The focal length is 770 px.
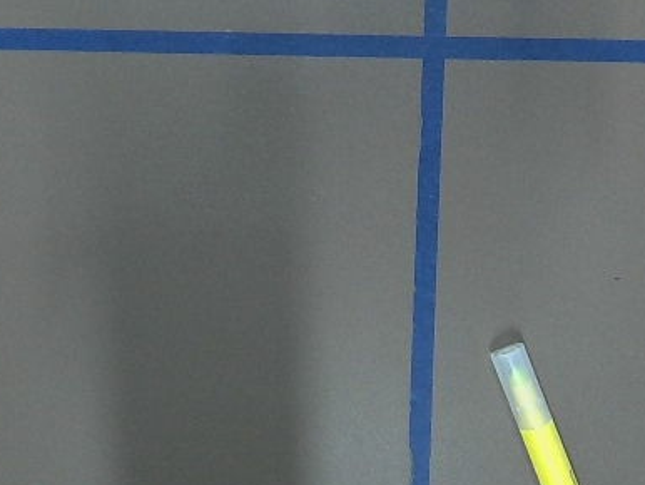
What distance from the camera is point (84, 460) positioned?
368mm

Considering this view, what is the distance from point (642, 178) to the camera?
0.341 m

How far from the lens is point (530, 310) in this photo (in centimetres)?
34.8

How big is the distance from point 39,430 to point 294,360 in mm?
125

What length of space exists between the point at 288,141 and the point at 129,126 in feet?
0.243

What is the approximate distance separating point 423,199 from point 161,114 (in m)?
0.127

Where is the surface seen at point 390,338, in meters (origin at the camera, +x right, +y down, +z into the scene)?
(0.031, 0.044, 0.354)

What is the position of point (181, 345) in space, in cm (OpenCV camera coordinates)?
(-6.5, 4.8, 36.2)

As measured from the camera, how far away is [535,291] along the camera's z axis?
347 millimetres

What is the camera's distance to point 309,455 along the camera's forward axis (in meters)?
0.359

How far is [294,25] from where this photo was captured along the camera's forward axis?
1.148ft

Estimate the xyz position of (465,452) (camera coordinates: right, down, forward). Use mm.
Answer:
(65, 96, 353)

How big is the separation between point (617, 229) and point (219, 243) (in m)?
0.181

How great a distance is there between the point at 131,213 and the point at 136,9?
3.70 inches

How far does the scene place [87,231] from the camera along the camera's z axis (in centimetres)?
36.3

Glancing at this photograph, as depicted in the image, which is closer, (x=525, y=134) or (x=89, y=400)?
(x=525, y=134)

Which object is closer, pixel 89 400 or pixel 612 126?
pixel 612 126

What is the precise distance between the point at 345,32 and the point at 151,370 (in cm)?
18.0

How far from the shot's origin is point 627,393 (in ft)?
1.135

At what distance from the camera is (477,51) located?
1.127 ft
